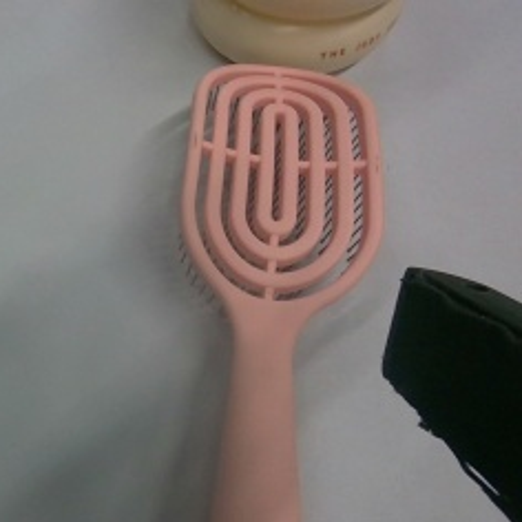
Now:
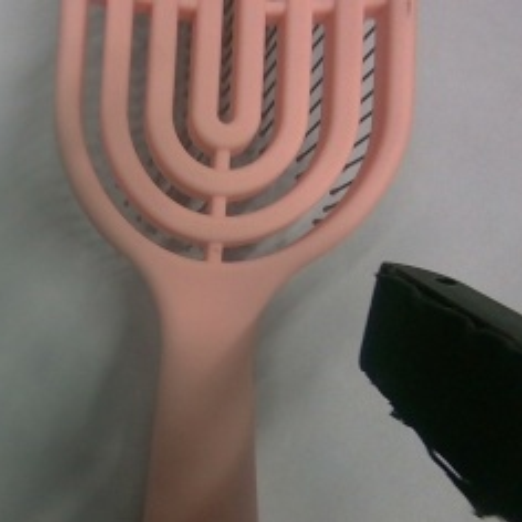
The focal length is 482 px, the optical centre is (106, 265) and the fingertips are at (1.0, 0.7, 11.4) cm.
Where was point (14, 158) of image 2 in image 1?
[134, 243]
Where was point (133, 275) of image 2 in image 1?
[214, 314]
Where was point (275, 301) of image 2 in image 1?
[308, 332]
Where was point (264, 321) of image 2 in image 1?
[300, 348]
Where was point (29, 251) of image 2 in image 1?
[141, 300]
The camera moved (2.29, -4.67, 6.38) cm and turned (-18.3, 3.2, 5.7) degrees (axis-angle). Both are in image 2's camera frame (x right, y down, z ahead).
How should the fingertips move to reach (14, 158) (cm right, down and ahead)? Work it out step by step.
Match in image 1: (134, 243)
Lens distortion: small
With the camera's turn undone = (134, 243) rotated by (18.3, -3.2, -5.7) degrees = (97, 80)
Disparity in x = 97 - 14 = 83 px
Pixels from centre = 97 - 106 = -9 px
Depth = (focal length * move right - pixels from centre * move ahead) / disparity = (482 * 2.29 - (-9) * 6.38) / 83 = (1103.78 - (-57.42)) / 83 = 1161.2 / 83 = 14.0 cm
Right of the camera = (x - centre x) * depth / focal length = (14 - 106) * 14.0 / 482 = -2.7 cm
Down from the camera = (y - centre y) * depth / focal length = (158 - 265) * 14.0 / 482 = -3.1 cm
Offset = (right, down, depth) - fingertips = (-2.7, -3.1, 14.0) - (1.0, 0.7, 11.4) = (-3.7, -3.8, 2.6) cm
If I closed now, would that point be between the fingertips? no
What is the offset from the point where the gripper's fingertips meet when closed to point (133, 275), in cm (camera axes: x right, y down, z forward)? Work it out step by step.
Match in image 1: (214, 314)
Lens distortion: small
With the camera's turn undone = (214, 314) rotated by (18.3, -3.2, -5.7) degrees = (185, 149)
Disparity in y = 149 - 275 = -126 px
Pixels from centre = 149 - 265 = -116 px
Depth = (focal length * move down - pixels from centre * move ahead) / disparity = (482 * (-4.67) - (-116) * 6.38) / (-126) = (-2250.94 - (-740.08)) / (-126) = -1510.86 / (-126) = 12.0 cm
Right of the camera = (x - centre x) * depth / focal length = (133 - 106) * 12.0 / 482 = 0.7 cm
Down from the camera = (y - centre y) * depth / focal length = (275 - 265) * 12.0 / 482 = 0.2 cm
Offset = (right, down, depth) - fingertips = (0.7, 0.2, 12.0) - (1.0, 0.7, 11.4) = (-0.3, -0.5, 0.6) cm
If I closed now, would that point be between the fingertips? maybe
